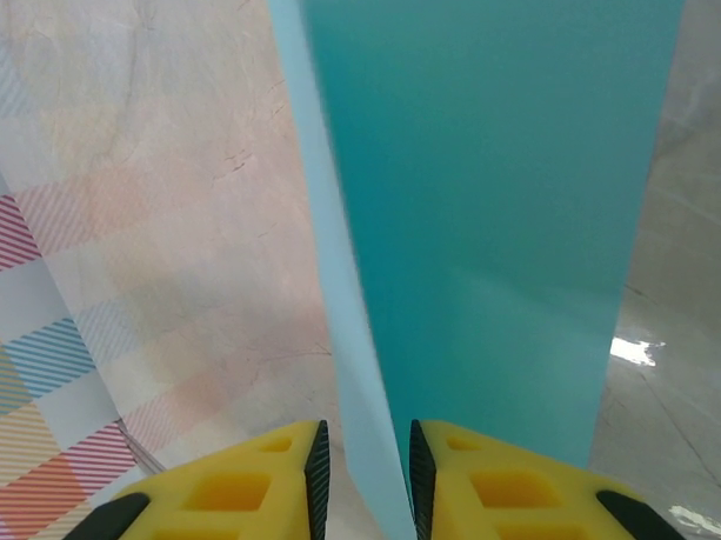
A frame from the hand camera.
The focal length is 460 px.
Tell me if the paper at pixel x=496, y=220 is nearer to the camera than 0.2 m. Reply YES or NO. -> YES.
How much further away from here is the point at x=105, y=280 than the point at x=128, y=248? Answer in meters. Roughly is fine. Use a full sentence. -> The camera's distance to the point at x=105, y=280 is greater than its distance to the point at x=128, y=248 by 0.08 m.
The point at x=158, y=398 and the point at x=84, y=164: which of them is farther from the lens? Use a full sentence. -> Of the point at x=158, y=398 and the point at x=84, y=164, the more distant from the viewpoint is the point at x=158, y=398.
